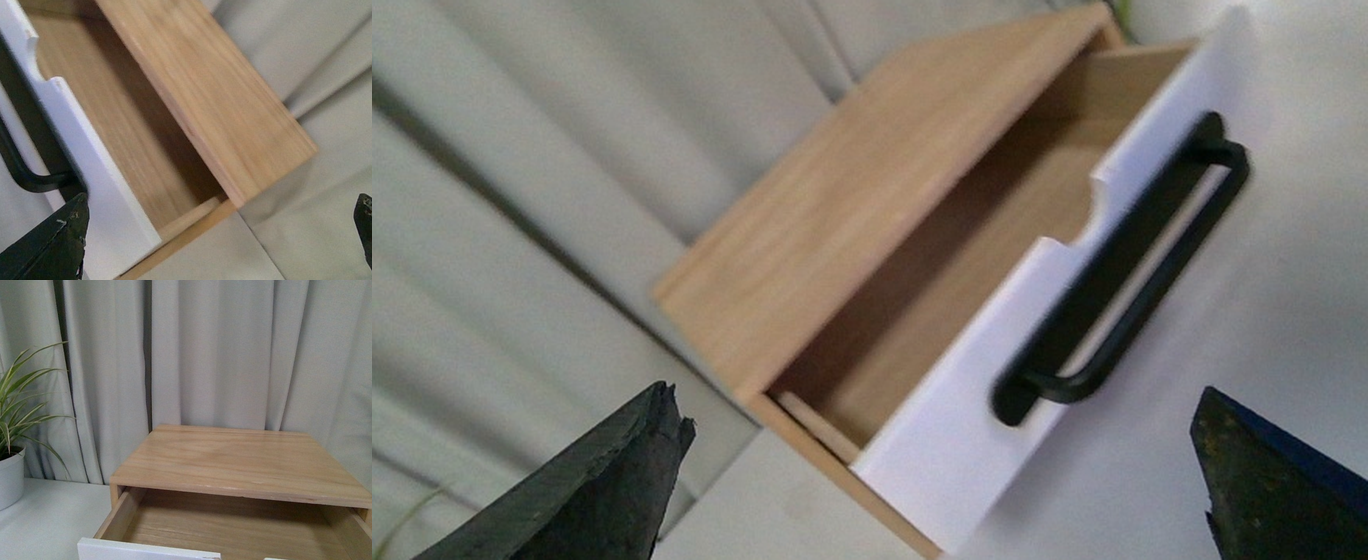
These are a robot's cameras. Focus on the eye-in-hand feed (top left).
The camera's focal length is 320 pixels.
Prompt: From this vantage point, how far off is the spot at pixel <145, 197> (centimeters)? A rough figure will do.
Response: 31 cm

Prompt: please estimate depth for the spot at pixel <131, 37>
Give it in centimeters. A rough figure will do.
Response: 31 cm

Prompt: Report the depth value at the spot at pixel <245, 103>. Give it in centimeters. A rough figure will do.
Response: 40 cm

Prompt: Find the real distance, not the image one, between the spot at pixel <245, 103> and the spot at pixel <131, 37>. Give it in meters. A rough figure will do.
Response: 0.16 m

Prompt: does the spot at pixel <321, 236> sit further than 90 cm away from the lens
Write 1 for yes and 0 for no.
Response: 0

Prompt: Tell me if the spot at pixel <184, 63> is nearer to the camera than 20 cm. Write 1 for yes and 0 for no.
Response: 0

